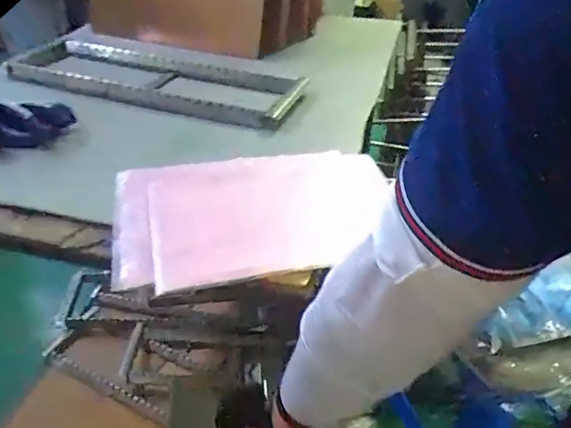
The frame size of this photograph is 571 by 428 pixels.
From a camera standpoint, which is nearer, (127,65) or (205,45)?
(127,65)

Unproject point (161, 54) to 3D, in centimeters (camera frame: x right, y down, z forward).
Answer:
(-26.2, -33.8, 107.1)

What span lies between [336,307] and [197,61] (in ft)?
2.815

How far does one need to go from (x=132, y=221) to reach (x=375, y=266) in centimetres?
36.6

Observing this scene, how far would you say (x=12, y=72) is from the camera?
93.4 cm

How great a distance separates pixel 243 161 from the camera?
0.683 m

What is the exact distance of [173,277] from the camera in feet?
1.630

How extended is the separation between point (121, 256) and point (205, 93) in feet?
1.613

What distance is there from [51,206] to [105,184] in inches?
3.70

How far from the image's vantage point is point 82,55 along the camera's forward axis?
1071 mm

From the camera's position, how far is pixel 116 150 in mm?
812

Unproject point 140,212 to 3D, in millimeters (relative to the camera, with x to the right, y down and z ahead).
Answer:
(-167, -2, 580)

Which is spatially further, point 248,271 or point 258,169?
point 258,169

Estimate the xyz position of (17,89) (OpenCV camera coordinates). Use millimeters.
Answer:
(-505, -234, 953)

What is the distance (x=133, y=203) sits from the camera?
0.588m

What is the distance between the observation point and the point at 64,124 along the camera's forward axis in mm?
778

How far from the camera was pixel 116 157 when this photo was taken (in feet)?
2.678

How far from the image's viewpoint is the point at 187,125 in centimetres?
82.0

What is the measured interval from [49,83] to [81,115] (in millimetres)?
184

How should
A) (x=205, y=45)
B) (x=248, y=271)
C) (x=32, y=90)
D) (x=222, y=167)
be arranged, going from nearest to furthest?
(x=248, y=271) < (x=222, y=167) < (x=32, y=90) < (x=205, y=45)

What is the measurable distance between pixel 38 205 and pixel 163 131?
23.9 centimetres

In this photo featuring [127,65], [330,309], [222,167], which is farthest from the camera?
[127,65]

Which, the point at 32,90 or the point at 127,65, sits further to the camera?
the point at 127,65
